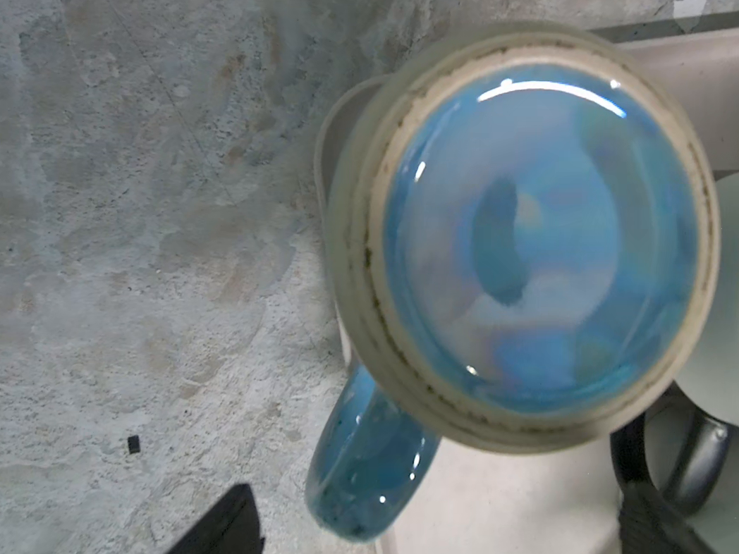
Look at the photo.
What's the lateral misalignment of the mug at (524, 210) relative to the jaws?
Looks like 1.8 cm right.
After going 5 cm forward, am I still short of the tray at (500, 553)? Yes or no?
Yes.
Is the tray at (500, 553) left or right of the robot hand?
Looks like right.
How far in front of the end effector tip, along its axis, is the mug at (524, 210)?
Close to 2.3 cm.
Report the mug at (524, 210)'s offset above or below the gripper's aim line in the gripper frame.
The up/down offset of the mug at (524, 210) from the tool axis, in the gripper's frame, is 5.0 cm up.
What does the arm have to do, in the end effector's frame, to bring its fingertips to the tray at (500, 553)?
You'd move 2.9 cm right, 12.2 cm down and 6.7 cm forward.
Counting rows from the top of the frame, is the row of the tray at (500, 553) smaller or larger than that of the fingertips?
The row number is larger for the tray at (500, 553).
